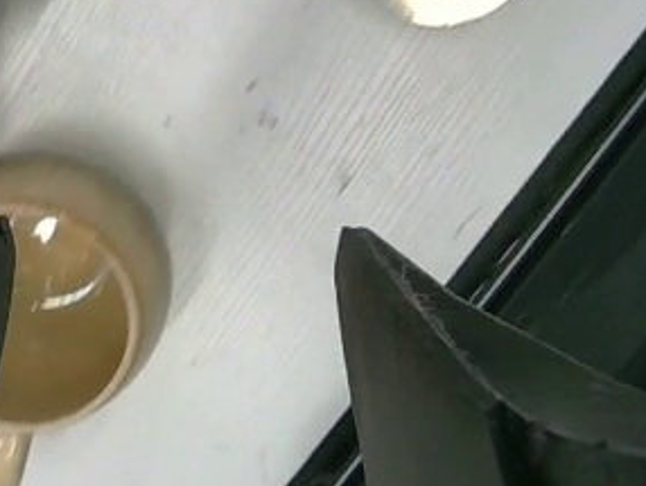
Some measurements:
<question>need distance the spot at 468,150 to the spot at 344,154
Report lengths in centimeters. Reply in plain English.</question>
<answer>Roughly 5.3 cm.</answer>
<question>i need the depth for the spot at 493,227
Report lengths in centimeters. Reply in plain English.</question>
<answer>It's 40.4 cm away.</answer>
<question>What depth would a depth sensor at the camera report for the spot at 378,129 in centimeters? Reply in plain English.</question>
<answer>It's roughly 38.5 cm from the lens.</answer>
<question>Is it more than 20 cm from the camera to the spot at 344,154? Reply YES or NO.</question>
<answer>YES</answer>
